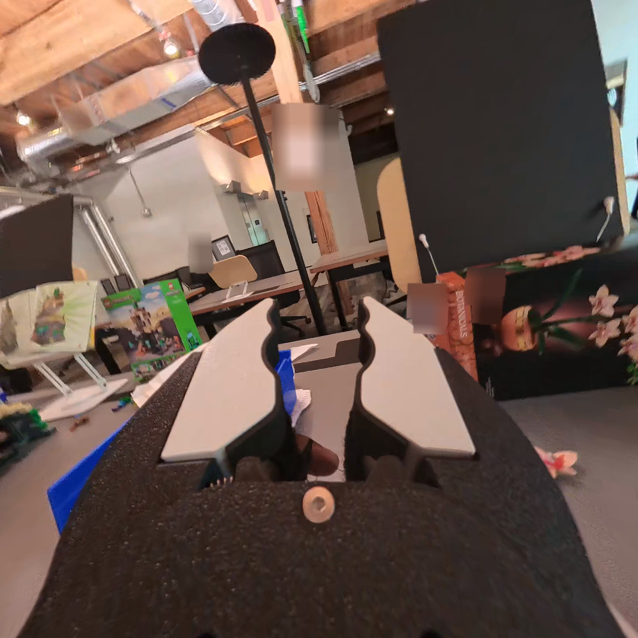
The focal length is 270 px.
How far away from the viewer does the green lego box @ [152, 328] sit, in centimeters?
75.8 cm, roughly.

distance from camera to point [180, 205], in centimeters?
About 474.6 cm from the camera.

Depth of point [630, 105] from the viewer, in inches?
Around 140.2 in.

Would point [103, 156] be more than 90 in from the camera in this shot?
Yes.

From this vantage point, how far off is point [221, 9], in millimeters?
Close to 1962 mm.

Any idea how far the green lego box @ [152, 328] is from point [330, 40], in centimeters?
Just about 526.5 cm.

